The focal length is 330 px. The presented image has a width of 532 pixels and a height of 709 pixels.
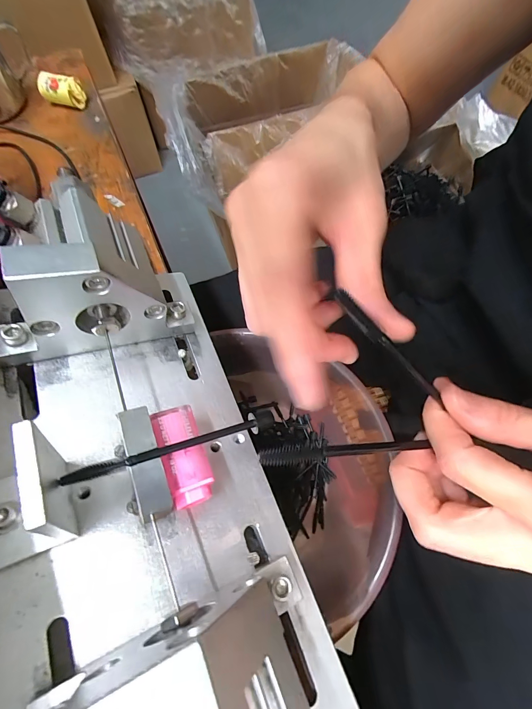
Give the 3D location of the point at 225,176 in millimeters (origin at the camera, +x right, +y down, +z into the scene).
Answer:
(-100, -444, 825)

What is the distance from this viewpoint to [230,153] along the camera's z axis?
782mm

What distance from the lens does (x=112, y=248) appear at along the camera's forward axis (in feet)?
0.584

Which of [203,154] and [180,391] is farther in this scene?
[203,154]

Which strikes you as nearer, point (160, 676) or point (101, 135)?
point (160, 676)

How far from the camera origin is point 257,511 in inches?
7.13

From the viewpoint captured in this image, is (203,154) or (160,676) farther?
(203,154)

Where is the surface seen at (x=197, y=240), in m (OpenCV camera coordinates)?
(-0.301, -0.504, 1.454)

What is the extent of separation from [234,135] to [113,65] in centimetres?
72.1

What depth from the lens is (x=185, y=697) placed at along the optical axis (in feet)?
0.291

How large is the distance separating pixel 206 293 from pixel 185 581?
0.389m

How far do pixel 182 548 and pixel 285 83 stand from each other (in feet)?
3.827

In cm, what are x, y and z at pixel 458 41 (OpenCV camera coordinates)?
(12.8, -20.8, 21.9)

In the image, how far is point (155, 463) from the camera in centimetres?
15.1

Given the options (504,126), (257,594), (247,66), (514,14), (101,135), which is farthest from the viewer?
(247,66)

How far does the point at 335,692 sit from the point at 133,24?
151.4 cm

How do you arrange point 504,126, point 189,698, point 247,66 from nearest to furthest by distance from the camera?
point 189,698 → point 504,126 → point 247,66

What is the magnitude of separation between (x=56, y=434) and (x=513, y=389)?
0.290 m

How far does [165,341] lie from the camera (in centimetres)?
22.0

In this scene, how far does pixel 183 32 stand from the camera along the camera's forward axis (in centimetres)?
104.5

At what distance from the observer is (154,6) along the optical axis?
97.4 centimetres

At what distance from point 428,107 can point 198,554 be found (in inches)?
13.84

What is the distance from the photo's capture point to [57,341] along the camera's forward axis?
0.599 ft
